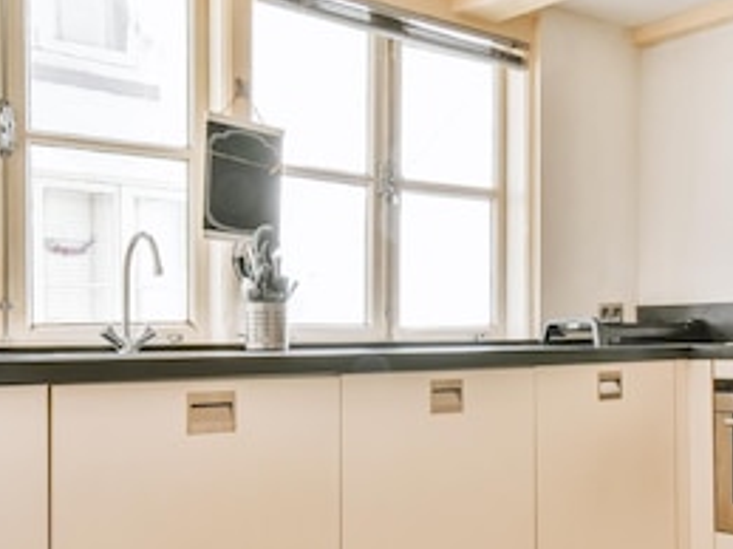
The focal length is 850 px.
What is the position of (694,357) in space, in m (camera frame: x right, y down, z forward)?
(1.11, 0.29, 2.85)

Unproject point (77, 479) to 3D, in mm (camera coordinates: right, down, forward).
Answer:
(-547, 392, 1581)

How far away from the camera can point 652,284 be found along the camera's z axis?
3962 millimetres

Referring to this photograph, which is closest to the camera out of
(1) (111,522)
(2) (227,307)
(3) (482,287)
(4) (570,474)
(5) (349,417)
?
(1) (111,522)

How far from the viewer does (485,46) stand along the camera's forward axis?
3.65m

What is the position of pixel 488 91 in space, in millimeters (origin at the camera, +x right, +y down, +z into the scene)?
(529, -776, 3769)

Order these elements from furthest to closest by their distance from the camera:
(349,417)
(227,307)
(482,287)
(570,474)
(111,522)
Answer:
(482,287)
(227,307)
(570,474)
(349,417)
(111,522)

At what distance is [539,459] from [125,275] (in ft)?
4.19

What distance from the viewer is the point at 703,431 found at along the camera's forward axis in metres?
2.79

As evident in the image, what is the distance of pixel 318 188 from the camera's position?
326 centimetres

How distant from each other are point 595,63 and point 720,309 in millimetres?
1240

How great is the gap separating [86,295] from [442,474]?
49.7 inches

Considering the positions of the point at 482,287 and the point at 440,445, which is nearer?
the point at 440,445

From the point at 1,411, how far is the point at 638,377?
192 cm

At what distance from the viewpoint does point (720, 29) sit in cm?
378

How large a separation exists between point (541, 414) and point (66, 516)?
134 cm

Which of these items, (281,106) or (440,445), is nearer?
(440,445)

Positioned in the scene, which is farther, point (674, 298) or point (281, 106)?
point (674, 298)

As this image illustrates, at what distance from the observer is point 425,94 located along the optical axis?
3604mm

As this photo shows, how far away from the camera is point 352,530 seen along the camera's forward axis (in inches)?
76.8

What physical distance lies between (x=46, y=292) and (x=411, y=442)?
1233 mm

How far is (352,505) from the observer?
1957 mm

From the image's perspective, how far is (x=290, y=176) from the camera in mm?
3169
